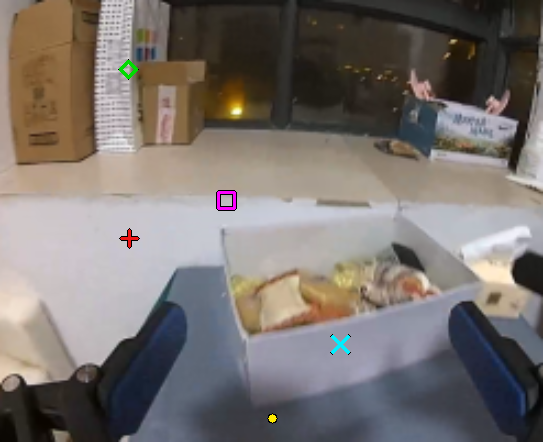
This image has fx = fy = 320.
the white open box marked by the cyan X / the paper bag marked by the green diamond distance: 701 millimetres
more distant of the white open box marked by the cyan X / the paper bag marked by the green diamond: the paper bag
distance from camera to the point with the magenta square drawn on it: 495 millimetres
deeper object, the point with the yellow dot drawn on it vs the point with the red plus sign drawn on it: the point with the red plus sign drawn on it
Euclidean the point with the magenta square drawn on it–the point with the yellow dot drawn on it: 320 millimetres
